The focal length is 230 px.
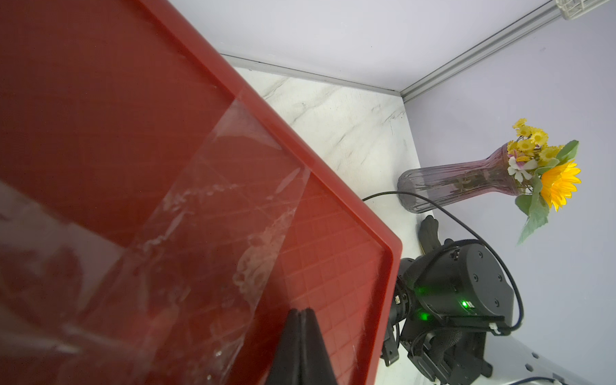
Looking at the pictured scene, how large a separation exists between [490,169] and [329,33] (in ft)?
1.216

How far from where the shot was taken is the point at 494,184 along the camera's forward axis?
432mm

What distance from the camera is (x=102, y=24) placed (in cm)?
7.3

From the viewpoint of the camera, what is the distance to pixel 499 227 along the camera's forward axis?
60.0cm

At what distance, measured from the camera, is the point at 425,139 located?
696 millimetres

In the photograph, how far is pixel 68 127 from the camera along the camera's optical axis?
61mm

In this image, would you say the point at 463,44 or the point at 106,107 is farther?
the point at 463,44

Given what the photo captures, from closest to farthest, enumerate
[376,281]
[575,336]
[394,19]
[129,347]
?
[129,347] → [376,281] → [394,19] → [575,336]

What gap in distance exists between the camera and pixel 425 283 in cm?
24.4

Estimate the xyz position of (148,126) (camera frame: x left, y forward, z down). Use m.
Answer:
(0.052, 0.073, -0.020)

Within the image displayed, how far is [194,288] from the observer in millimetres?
74

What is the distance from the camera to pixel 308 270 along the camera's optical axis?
10.3 cm

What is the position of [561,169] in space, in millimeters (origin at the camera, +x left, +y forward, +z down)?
(-371, 344, -32)

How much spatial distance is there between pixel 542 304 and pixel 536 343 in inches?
3.95

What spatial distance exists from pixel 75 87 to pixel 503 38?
760mm

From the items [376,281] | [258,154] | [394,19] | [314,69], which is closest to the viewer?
[258,154]

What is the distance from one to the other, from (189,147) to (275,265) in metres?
0.052

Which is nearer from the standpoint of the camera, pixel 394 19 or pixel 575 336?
pixel 394 19

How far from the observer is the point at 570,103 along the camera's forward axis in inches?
19.15

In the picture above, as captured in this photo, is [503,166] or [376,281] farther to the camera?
[503,166]

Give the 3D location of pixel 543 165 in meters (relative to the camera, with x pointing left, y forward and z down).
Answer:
(-0.368, 0.367, -0.040)

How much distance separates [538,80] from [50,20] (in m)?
0.758

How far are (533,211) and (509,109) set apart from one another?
321mm
